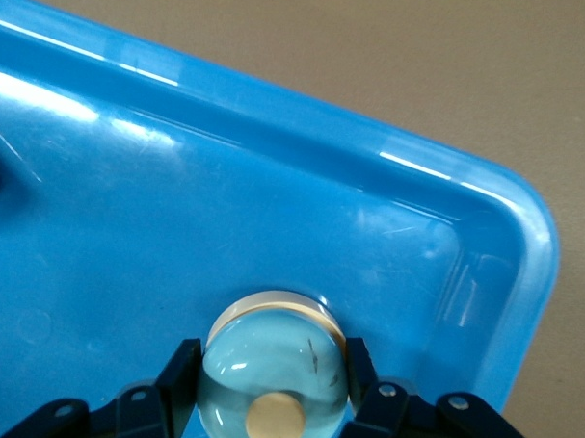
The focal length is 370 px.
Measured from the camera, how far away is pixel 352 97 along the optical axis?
0.535 feet

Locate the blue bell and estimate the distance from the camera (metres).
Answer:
[274, 366], 0.128 metres

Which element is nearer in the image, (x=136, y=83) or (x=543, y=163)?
(x=136, y=83)

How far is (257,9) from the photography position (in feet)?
0.53

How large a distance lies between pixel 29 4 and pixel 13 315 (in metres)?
0.13

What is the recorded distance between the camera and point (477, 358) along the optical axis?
5.60 inches

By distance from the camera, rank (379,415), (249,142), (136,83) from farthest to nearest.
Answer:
(249,142) → (136,83) → (379,415)

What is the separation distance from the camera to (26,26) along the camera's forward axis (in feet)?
0.43

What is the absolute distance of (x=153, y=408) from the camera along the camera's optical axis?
0.347ft

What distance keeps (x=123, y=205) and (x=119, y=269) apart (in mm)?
29

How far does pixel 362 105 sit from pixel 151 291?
4.96 inches

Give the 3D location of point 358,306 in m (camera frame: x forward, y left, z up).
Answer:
(0.166, -0.029, -0.039)

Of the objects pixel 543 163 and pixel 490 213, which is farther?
pixel 543 163

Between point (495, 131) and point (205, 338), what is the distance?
0.16 m

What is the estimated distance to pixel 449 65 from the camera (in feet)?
0.53

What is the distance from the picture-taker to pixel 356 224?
0.16 m

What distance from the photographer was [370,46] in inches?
6.34

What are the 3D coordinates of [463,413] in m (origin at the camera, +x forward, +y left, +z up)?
(0.099, -0.046, -0.052)
